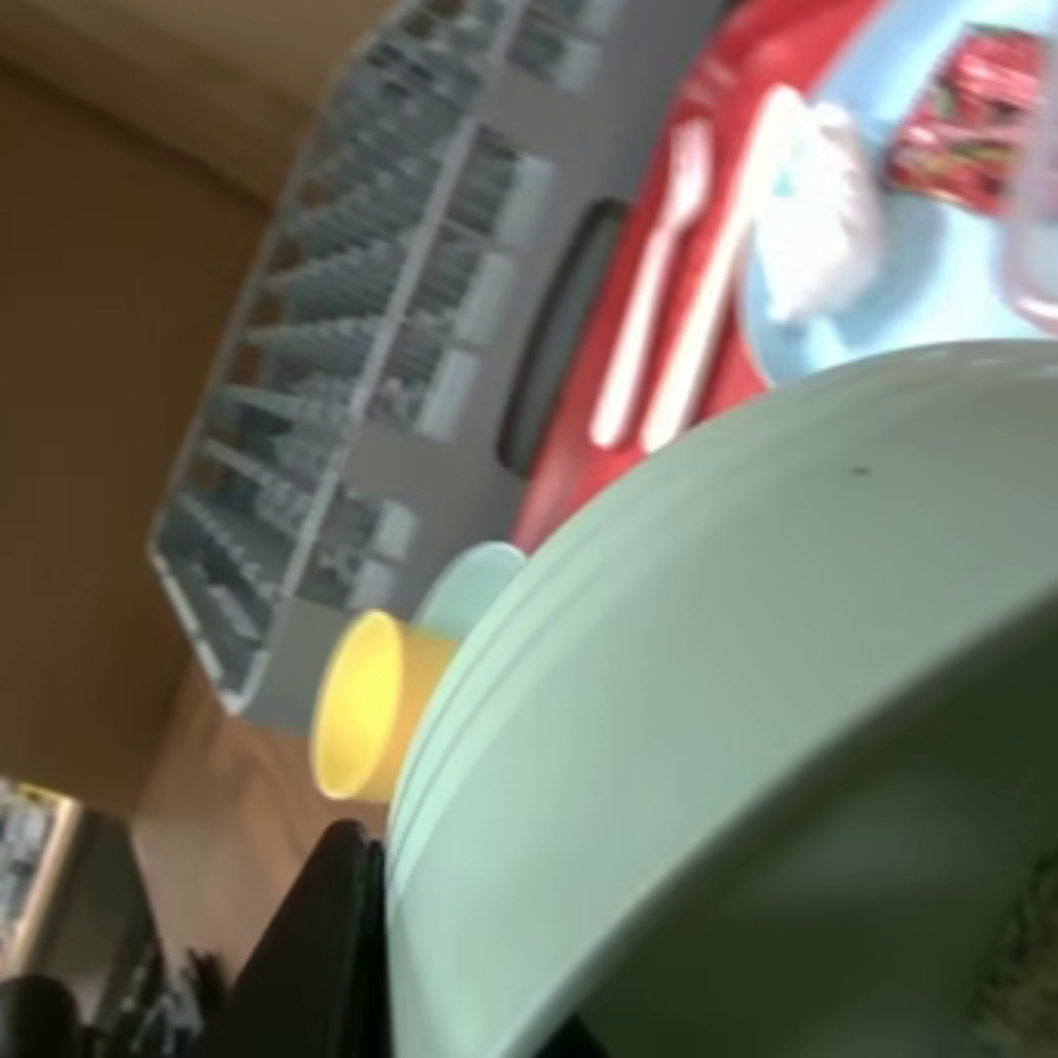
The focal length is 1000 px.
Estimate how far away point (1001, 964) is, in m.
0.120
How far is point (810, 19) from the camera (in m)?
0.427
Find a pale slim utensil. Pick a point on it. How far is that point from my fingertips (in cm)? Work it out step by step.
Where the fingertips would meet: pixel (394, 867), depth ≈ 9.5 cm
Pale slim utensil: pixel (690, 182), depth ≈ 46.1 cm
Ahead = object depth - fingertip depth = 46.1 - 9.5 = 36.6 cm
Right of the fingertips ≈ 13.6 cm
Down from the fingertips ≈ -18.2 cm
Total distance = √(ahead² + right² + down²) = √(36.6² + 13.6² + (-18.2)²) = 43.1 cm
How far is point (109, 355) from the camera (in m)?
1.044
